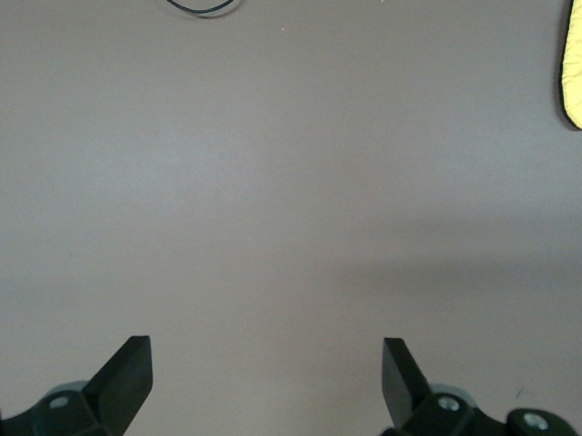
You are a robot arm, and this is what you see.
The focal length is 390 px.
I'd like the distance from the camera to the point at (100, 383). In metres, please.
0.119
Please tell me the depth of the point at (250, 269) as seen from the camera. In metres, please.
0.620
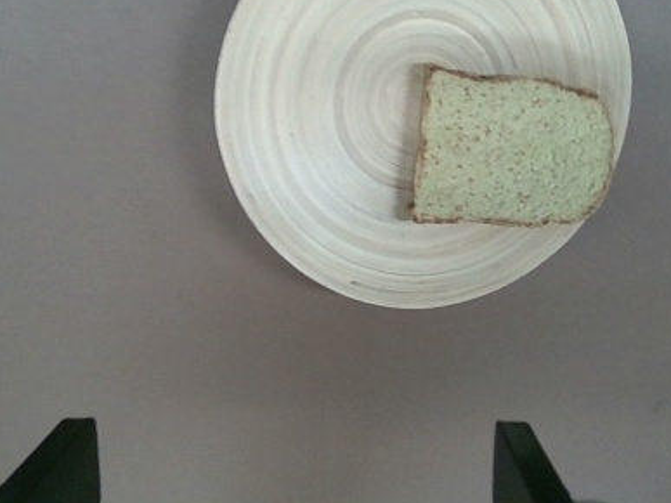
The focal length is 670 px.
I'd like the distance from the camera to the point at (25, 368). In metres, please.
0.531
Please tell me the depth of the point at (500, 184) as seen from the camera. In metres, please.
0.500
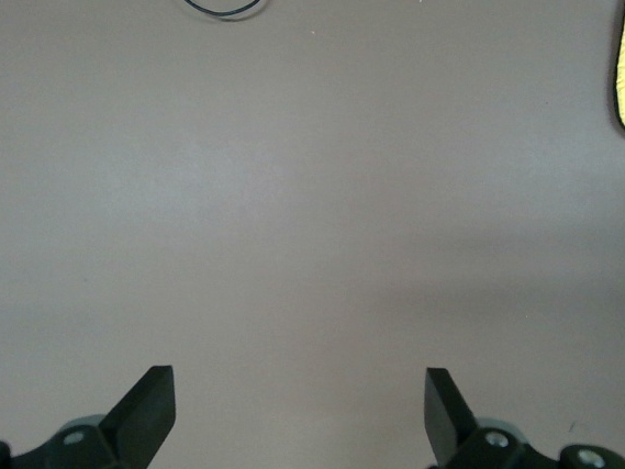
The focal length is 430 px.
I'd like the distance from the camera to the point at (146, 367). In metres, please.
0.641
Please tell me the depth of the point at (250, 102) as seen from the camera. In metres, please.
0.605
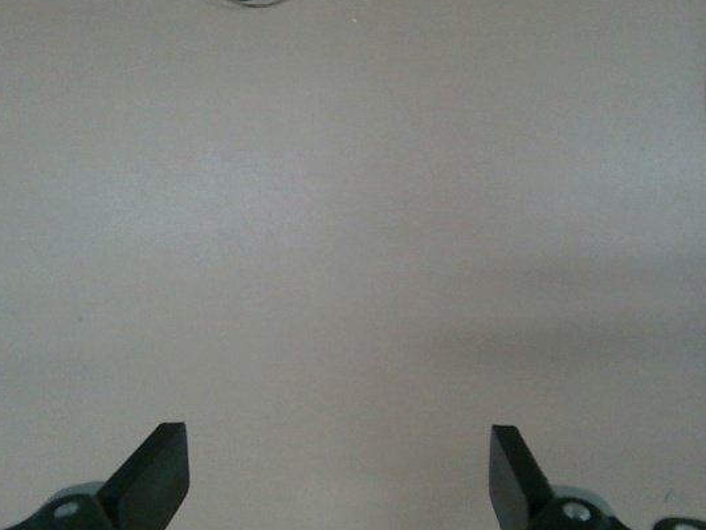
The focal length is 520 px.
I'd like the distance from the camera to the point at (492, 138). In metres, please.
0.592
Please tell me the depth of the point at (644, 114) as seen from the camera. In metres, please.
0.580
